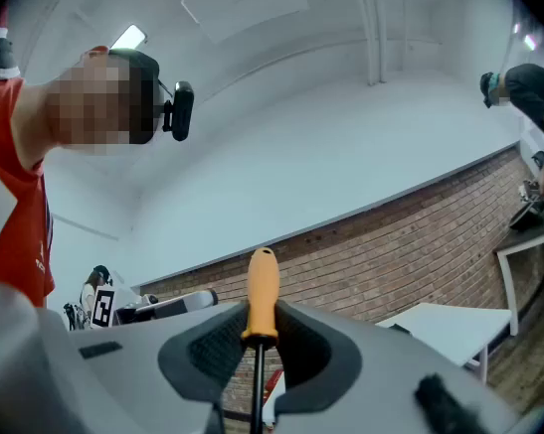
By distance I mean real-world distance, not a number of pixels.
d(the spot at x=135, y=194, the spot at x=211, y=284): 237.5 cm
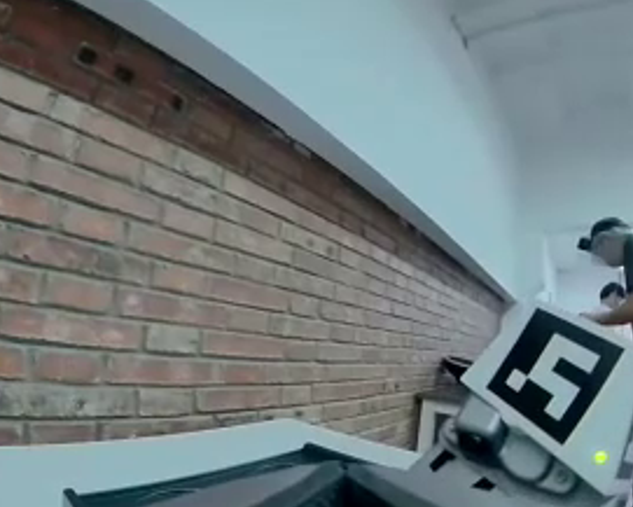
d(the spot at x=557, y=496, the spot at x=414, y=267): 141.7 cm
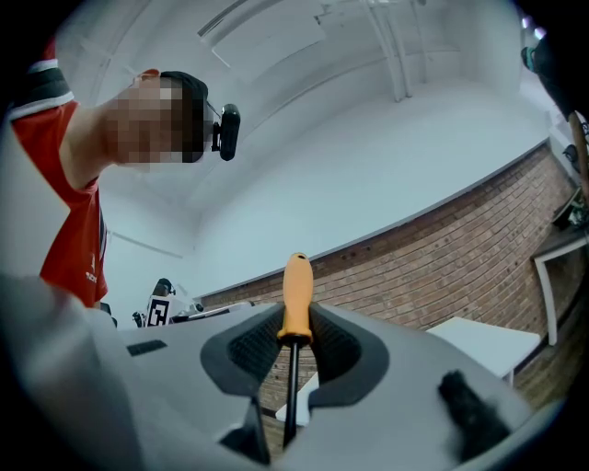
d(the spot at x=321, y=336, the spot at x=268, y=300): 130.6 cm
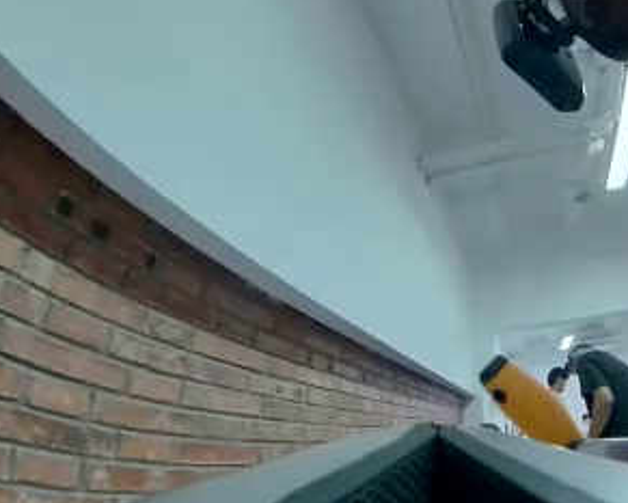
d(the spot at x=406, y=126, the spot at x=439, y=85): 38.7 cm
